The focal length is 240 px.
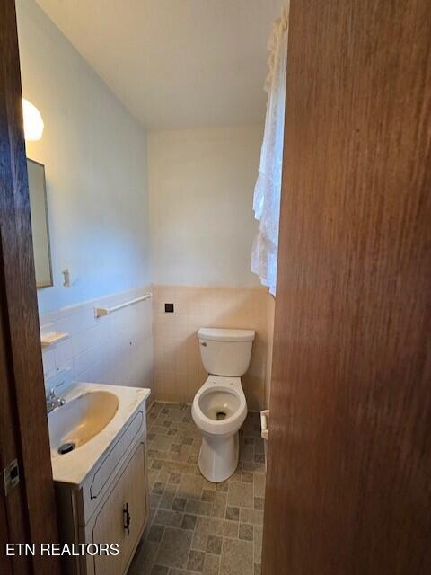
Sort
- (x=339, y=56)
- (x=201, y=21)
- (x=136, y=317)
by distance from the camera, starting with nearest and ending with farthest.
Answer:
(x=339, y=56), (x=201, y=21), (x=136, y=317)

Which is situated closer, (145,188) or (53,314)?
(53,314)

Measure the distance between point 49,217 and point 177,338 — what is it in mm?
1462

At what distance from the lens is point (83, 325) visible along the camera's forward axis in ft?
4.49

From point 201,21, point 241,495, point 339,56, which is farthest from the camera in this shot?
point 241,495

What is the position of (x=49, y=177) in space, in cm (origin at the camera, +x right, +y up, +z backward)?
(-78, 51, -114)

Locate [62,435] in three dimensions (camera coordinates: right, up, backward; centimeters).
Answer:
(-69, -66, -109)

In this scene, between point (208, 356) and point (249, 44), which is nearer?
point (249, 44)

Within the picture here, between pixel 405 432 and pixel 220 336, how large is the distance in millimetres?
1850

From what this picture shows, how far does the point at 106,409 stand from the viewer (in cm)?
119

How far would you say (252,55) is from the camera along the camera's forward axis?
131 centimetres

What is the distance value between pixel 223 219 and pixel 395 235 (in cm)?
197

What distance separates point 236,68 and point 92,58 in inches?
31.0

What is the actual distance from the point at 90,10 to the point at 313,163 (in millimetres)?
1360

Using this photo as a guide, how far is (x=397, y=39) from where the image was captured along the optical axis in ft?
0.74

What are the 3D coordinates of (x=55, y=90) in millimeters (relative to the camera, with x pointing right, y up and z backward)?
(-755, 928, -1150)

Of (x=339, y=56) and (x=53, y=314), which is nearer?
(x=339, y=56)

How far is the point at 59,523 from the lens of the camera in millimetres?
766

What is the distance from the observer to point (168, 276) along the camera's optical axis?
2.26m

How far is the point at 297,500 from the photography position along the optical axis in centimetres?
49

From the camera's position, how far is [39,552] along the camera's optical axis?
650 mm

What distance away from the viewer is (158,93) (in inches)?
63.6

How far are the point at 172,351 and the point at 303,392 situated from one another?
1.98 m
